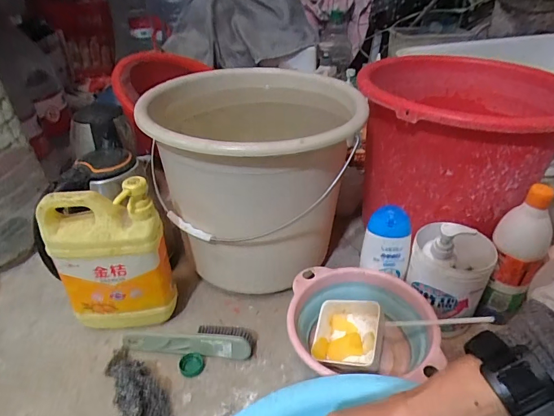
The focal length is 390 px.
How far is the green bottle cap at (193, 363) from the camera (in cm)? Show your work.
Edges: (178, 365), (205, 365)
Actual span parallel to the image plane: about 3.6 cm
Span in pixels = 205 - 178 = 27 px
Distance = focal length * actual span / span in pixels = 390 * 3.6 / 27 = 52.0 cm
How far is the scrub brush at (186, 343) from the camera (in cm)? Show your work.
Edges: (123, 335), (255, 344)
Actual span parallel to the image plane: about 18.7 cm
Span in pixels = sqrt((255 - 123)^2 + (344 - 335)^2) = 132 px
Distance = focal length * actual span / span in pixels = 390 * 18.7 / 132 = 55.2 cm
